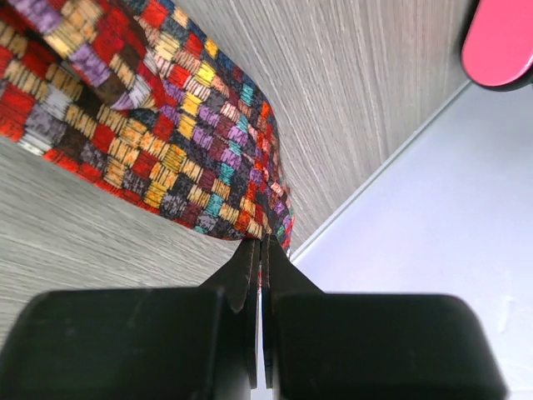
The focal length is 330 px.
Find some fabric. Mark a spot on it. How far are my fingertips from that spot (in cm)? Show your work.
Where the fingertips would meet: pixel (261, 239), depth ≈ 14.9 cm
Fabric: pixel (119, 92), depth ≈ 11.5 cm
Forward = object depth − fingertip depth = 11.5 − 14.9 = -3.4 cm
Right of the fingertips ≈ -5.0 cm
Down from the fingertips ≈ -5.6 cm
Distance = √(forward² + right² + down²) = √((-3.4)² + (-5.0)² + (-5.6)²) = 8.2 cm
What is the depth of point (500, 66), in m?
0.250
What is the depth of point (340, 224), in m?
0.399
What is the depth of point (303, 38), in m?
0.174
